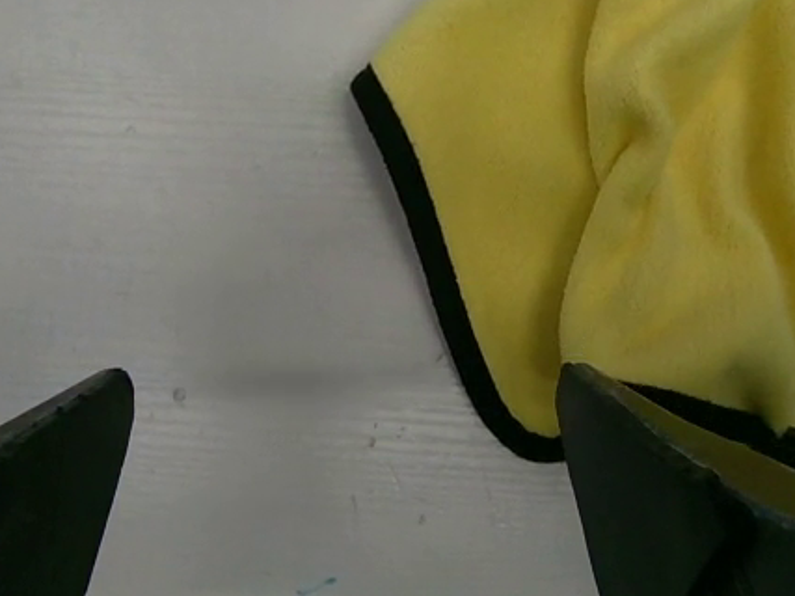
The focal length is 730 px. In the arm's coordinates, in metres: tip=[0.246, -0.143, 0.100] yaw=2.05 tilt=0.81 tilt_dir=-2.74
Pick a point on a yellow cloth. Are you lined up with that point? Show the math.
Yellow cloth: at (669, 103)
Where the gripper would land, going straight down: (334, 322)
Error right in the picture ≈ 0.104 m
Error up in the picture ≈ 0.070 m
Picture right, in the arm's axes = (cos(yaw), sin(yaw)) = (cos(2.05), sin(2.05)) = (-0.461, 0.887)
Picture up, in the arm's axes = (-sin(yaw), cos(yaw)) = (-0.887, -0.461)
Move = error right × picture right + error up × picture up = 0.104 × (-0.461, 0.887) + 0.070 × (-0.887, -0.461) = (-0.110, 0.060) m
Target = tip + move = (0.246, -0.143) + (-0.110, 0.060) = (0.136, -0.083) m
Distance to move = √((-0.110)² + 0.060²) = 0.125 m
Lined up (within 0.02 m)? 0.125 ≥ 0.02, so no
